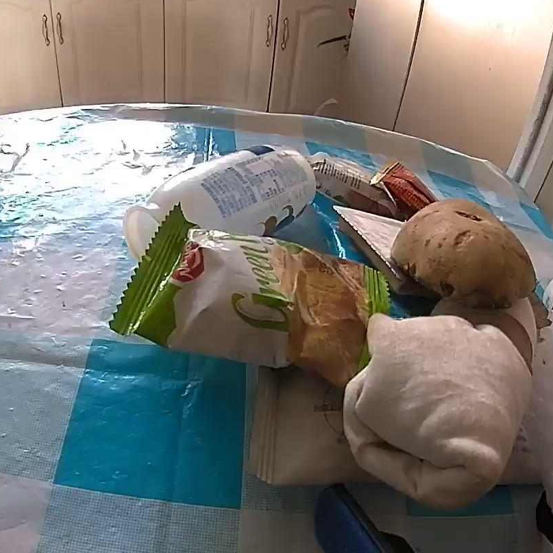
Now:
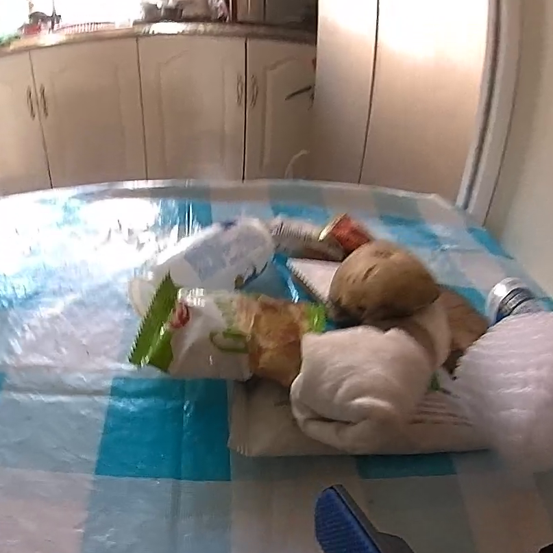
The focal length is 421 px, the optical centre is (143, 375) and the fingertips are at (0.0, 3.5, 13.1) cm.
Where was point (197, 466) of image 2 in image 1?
[197, 483]
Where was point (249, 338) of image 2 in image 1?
[291, 308]
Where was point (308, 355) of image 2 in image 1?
[380, 351]
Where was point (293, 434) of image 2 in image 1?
[336, 457]
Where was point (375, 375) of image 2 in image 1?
[482, 403]
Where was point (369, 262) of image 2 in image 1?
[458, 225]
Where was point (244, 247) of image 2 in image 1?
[280, 180]
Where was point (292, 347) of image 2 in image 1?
[346, 327]
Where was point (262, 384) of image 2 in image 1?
[301, 376]
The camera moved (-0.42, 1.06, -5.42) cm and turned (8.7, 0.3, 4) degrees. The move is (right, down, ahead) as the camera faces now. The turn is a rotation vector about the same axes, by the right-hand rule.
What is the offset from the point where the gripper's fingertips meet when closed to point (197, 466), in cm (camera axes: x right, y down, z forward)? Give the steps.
Same point in image 1: (197, 483)
Lens distortion: small
Without the rotation = (197, 483) rotated by (-8.7, -0.3, -4) degrees = (208, 550)
Disparity in y = 550 − 466 = 84 px
Pixels from centre = 550 − 375 = 175 px
Depth = (focal length × move down − pixels from centre × move ahead) / disparity = (421 × 1.06 − 175 × (-5.42)) / 84 = (446.26 − (-948.5)) / 84 = 1394.76 / 84 = 16.6 cm
Right of the camera = (x − centre x) × depth / focal length = (197 − 143) × 16.6 / 421 = 2.1 cm
Down from the camera = (y − centre y) × depth / focal length = (466 − 375) × 16.6 / 421 = 3.6 cm
Offset = (right, down, depth) − fingertips = (2.1, 3.6, 16.6) − (0.0, 3.5, 13.1) = (2.1, 0.1, 3.5) cm
Between the fingers? no
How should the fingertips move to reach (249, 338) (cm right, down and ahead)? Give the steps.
Same point in image 1: (291, 308)
Lens distortion: small
Without the rotation = (291, 308) rotated by (-8.7, -0.3, -4) degrees = (284, 363)
Disparity in x = 284 − 249 = 35 px
Pixels from centre = 284 − 143 = 141 px
Depth = (focal length × move right − pixels from centre × move ahead) / disparity = (421 × (-0.42) − 141 × (-5.42)) / 35 = (-176.82 − (-764.22)) / 35 = 587.4 / 35 = 16.8 cm
Right of the camera = (x − centre x) × depth / focal length = (249 − 143) × 16.8 / 421 = 4.2 cm
Down from the camera = (y − centre y) × depth / focal length = (338 − 375) × 16.8 / 421 = -1.5 cm
Offset = (right, down, depth) − fingertips = (4.2, -1.5, 16.8) − (0.0, 3.5, 13.1) = (4.2, -5.0, 3.7) cm
Between the fingers? no
